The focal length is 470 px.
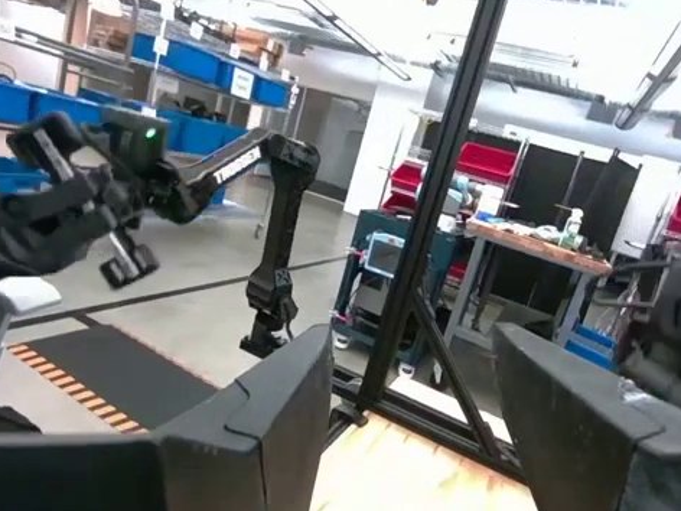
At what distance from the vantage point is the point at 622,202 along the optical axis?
3.417 metres

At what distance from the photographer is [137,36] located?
325.6 centimetres

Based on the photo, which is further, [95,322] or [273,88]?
[273,88]

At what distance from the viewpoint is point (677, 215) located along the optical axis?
307.9 centimetres

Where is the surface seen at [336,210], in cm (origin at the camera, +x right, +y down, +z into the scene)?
(-3.7, -57.0, 588.5)

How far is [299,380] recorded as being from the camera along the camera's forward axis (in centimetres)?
7.3

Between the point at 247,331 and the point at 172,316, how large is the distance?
1.436 ft

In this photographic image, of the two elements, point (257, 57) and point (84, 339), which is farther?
point (257, 57)

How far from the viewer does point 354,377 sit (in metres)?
0.885

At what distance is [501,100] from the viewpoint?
203.56 inches

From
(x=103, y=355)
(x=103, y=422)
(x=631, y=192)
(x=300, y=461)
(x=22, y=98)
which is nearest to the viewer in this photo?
(x=300, y=461)

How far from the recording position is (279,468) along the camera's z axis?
0.063 metres

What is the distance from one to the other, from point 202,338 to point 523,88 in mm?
4397

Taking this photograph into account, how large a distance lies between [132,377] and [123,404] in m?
0.201

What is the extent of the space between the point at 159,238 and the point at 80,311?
166.1cm

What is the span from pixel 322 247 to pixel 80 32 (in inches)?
111.23

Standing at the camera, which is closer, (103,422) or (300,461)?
(300,461)

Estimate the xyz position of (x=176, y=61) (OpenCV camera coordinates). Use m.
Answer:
(-1.155, -1.373, 3.356)

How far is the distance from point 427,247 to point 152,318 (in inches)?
90.45

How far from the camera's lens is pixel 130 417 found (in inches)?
72.19

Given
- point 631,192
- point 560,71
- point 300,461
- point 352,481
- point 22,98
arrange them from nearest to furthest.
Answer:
point 300,461 → point 352,481 → point 22,98 → point 631,192 → point 560,71

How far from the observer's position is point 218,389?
217.4 cm

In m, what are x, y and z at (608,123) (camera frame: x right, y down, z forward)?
(2.820, -1.391, 4.743)
